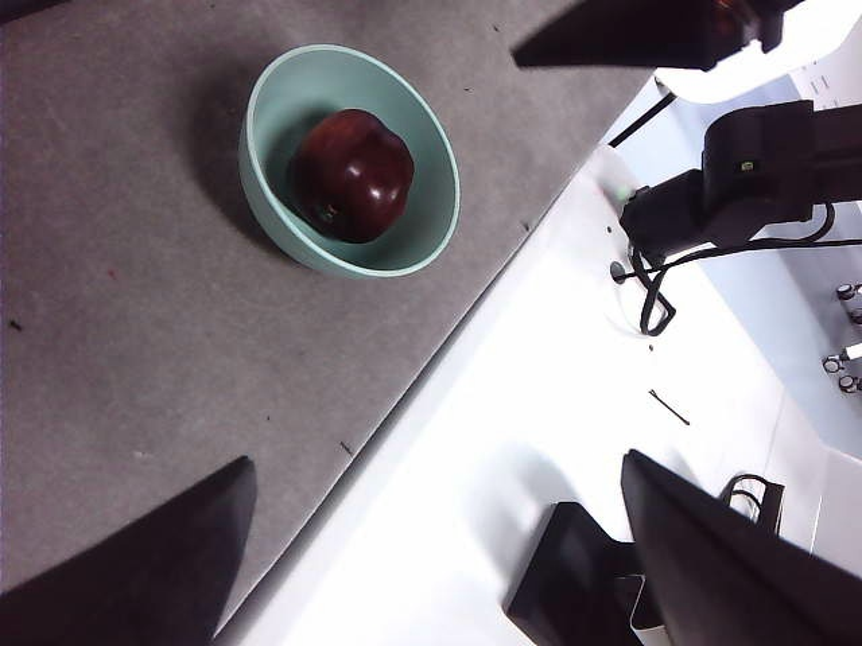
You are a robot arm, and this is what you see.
> Where along the depth axis is the plum, counting from the camera? Reply in plain English.
Maybe 30.7 cm.
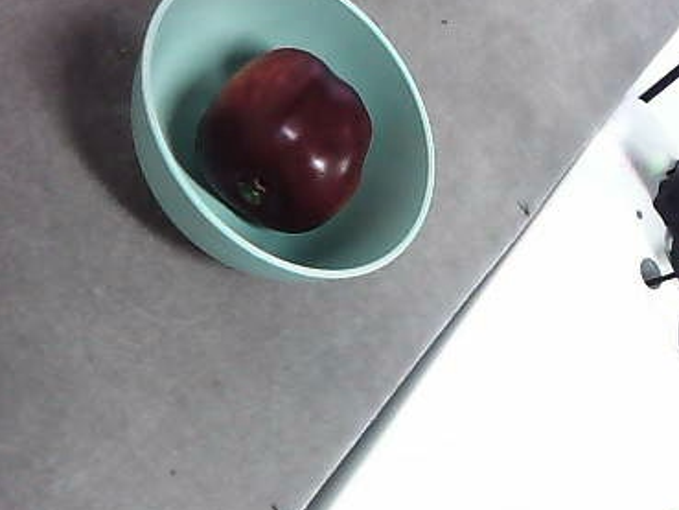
> Where along the depth axis is the plum, counting from the camera? Reply in plain English.
Maybe 30.6 cm.
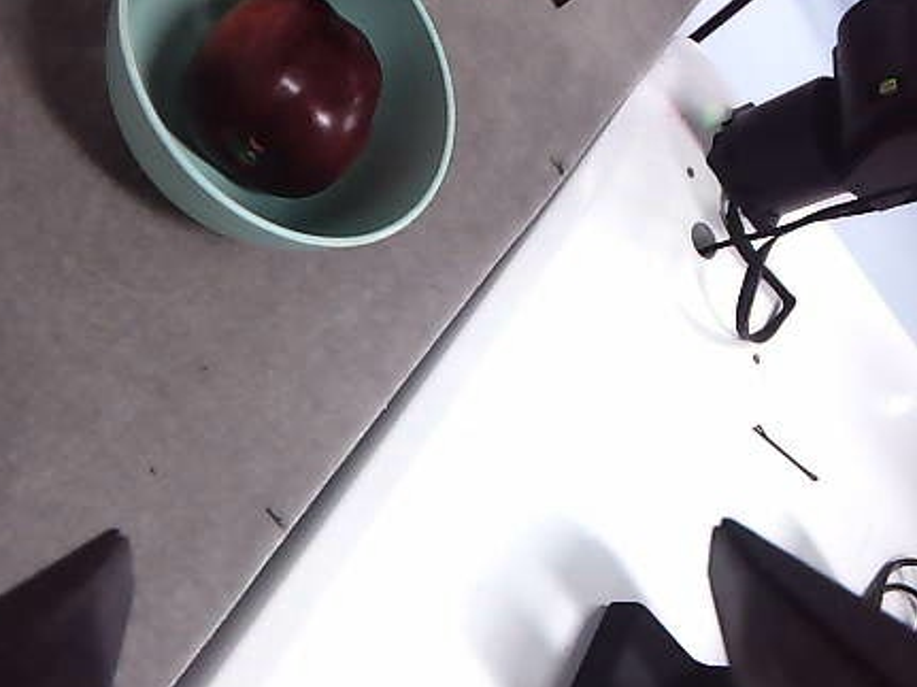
> Where along the depth axis is the plum, counting from the camera? Reply in plain English.
Maybe 30.5 cm.
